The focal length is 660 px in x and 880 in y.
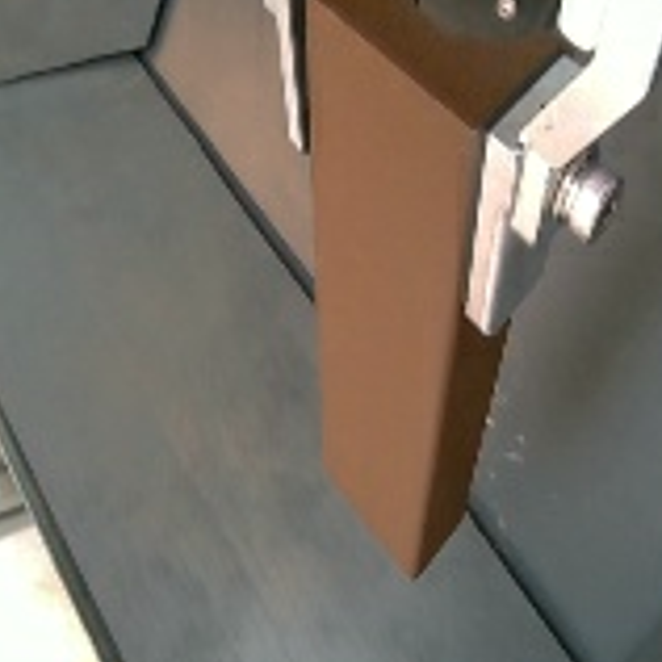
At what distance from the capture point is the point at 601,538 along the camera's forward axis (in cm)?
36.0

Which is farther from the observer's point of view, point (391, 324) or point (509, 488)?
point (509, 488)

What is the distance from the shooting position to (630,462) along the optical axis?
0.346 metres

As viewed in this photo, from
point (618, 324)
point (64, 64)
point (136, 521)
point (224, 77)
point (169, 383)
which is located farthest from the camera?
point (64, 64)

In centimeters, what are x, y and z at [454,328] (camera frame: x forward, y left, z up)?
(14.2, -2.7, 0.0)

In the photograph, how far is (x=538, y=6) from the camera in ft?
1.146

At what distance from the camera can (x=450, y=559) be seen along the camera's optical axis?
0.393 m

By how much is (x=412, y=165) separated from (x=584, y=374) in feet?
0.878

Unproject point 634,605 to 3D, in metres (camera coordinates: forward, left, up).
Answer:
(0.351, -0.169, -0.115)

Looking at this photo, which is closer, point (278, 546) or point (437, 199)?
point (437, 199)

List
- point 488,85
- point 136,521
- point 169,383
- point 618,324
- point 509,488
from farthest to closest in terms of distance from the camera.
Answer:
1. point 169,383
2. point 136,521
3. point 509,488
4. point 618,324
5. point 488,85

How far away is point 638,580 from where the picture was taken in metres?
0.349

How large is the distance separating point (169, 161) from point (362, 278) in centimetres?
39.7

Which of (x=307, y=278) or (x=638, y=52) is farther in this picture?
(x=307, y=278)

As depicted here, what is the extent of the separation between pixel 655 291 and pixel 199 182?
0.335m

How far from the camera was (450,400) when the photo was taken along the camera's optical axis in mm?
162

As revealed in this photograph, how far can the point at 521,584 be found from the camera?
15.47 inches

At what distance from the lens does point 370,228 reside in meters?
0.148

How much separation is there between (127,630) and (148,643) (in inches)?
0.57

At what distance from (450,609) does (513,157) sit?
0.317 meters

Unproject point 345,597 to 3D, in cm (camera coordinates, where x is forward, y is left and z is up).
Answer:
(39.3, -0.9, -12.0)

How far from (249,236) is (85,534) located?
188 millimetres

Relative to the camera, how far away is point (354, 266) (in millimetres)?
161
